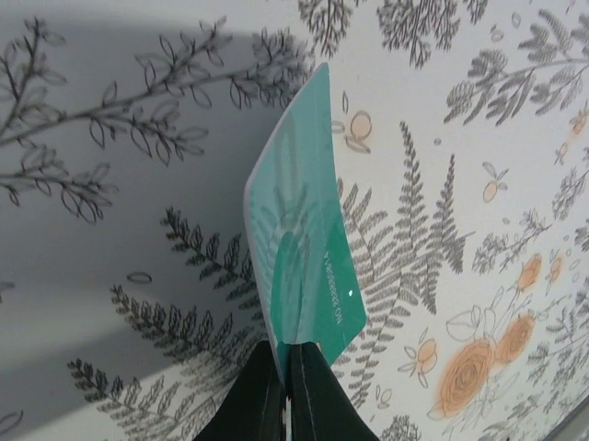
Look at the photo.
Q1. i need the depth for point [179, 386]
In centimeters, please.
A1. Roughly 9.9 centimeters from the viewpoint.

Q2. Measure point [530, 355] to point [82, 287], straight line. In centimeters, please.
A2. Around 23.4 centimeters, point to point.

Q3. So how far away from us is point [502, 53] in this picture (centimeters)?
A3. About 13.2 centimeters from the camera.

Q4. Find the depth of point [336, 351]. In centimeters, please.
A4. About 12.3 centimeters.

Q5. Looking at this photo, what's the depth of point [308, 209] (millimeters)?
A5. Around 102 millimeters.

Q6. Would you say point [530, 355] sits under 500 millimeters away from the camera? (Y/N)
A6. Y

